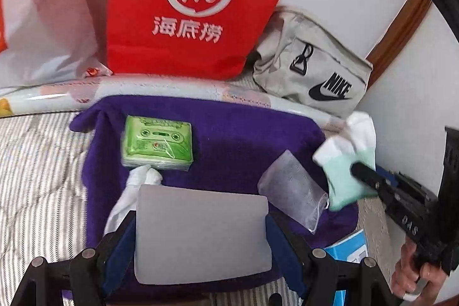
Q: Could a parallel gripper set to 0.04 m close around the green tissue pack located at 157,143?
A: No
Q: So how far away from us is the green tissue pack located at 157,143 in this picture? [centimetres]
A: 19.4
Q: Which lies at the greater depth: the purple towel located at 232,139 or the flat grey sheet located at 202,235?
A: purple towel
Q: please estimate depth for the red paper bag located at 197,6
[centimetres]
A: 18.9
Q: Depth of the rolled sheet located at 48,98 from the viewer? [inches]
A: 6.9
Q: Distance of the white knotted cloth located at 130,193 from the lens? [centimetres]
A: 16.6
